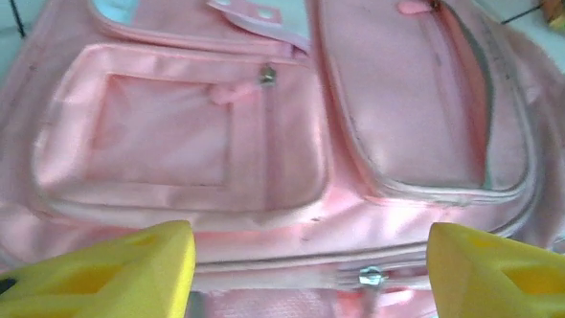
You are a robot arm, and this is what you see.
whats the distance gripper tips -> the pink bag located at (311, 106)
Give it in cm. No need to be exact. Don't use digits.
Sixteen centimetres
